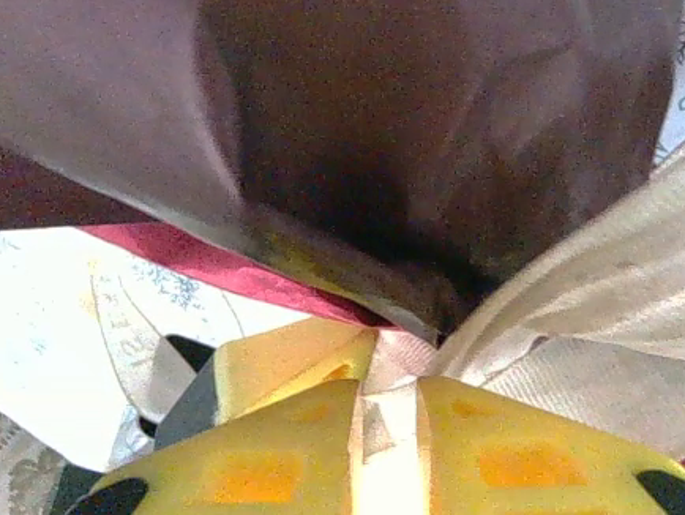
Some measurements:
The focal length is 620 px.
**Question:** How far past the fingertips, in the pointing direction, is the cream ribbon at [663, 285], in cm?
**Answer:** about 1.0 cm

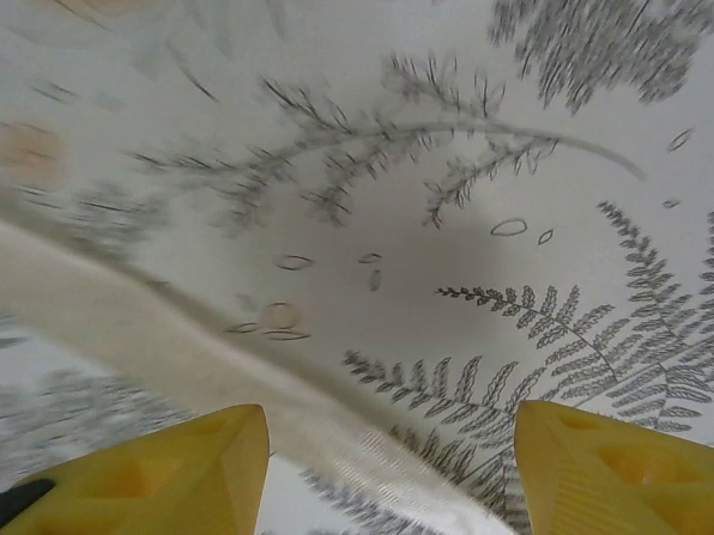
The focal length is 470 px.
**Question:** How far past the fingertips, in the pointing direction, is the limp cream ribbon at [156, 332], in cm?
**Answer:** about 2.5 cm

